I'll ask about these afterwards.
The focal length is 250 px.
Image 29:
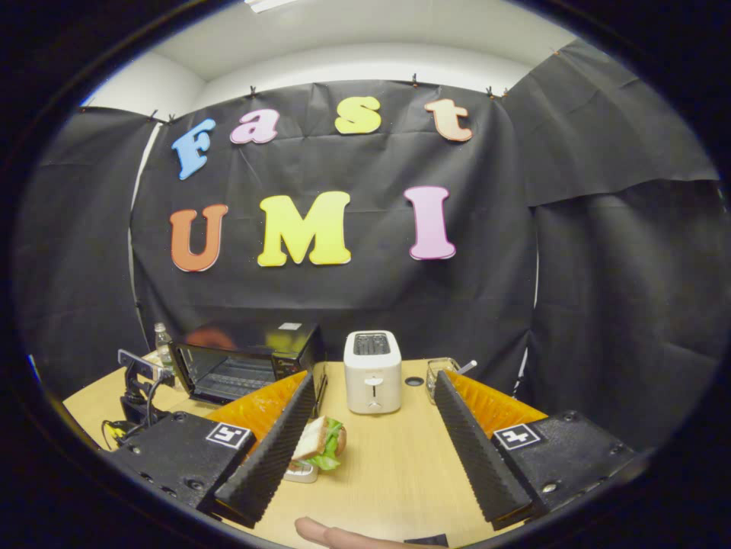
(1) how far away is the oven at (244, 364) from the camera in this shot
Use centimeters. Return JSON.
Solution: {"answer_cm": 57.7}
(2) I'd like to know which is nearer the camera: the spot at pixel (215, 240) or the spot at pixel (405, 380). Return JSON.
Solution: {"answer": "spot at pixel (405, 380)"}
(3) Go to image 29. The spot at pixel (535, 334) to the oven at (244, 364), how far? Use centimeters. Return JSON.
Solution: {"answer_cm": 100.4}
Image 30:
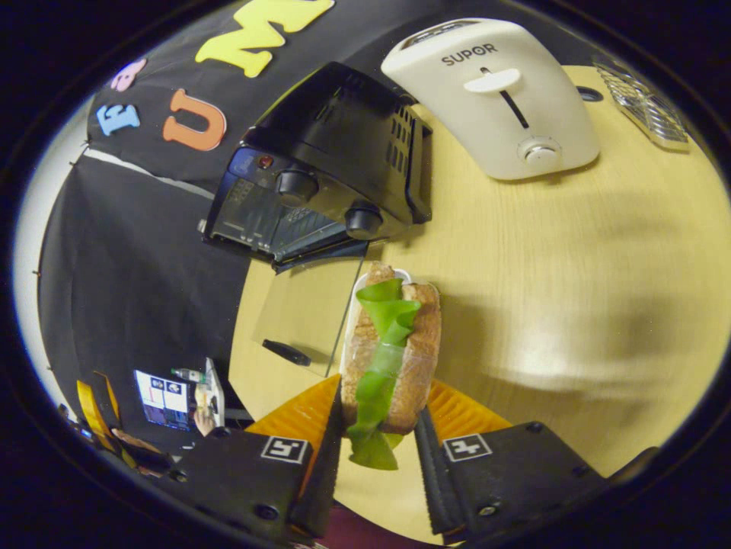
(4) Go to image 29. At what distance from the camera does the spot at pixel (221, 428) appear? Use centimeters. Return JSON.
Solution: {"answer_cm": 6.2}
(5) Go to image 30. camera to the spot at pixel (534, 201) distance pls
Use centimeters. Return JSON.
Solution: {"answer_cm": 16.9}
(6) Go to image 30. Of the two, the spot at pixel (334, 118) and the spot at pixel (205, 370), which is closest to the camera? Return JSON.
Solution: {"answer": "spot at pixel (334, 118)"}
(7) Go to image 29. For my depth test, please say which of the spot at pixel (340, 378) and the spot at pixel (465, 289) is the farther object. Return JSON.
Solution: {"answer": "spot at pixel (465, 289)"}
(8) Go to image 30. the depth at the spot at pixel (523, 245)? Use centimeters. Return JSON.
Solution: {"answer_cm": 16.9}
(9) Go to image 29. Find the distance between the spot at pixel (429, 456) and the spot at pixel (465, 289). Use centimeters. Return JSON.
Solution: {"answer_cm": 66.6}
